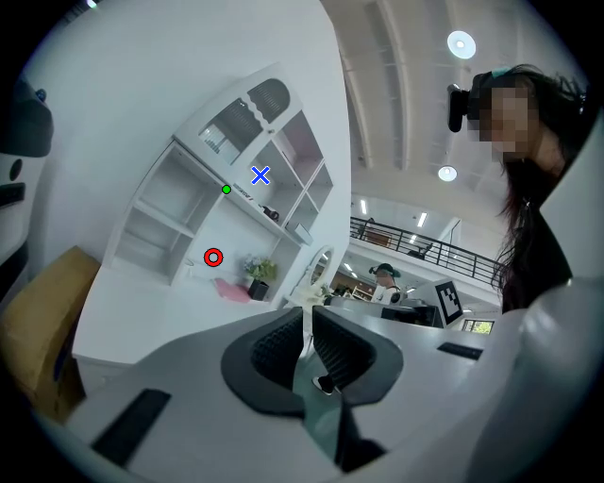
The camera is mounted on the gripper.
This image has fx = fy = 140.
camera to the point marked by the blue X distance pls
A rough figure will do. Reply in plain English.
The point marked by the blue X sits 916 millimetres from the camera.
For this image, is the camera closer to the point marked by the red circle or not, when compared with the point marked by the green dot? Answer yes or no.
No.
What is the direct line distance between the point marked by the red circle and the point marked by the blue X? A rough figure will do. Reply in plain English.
A string stretched from the point marked by the red circle to the point marked by the blue X would measure 629 millimetres.
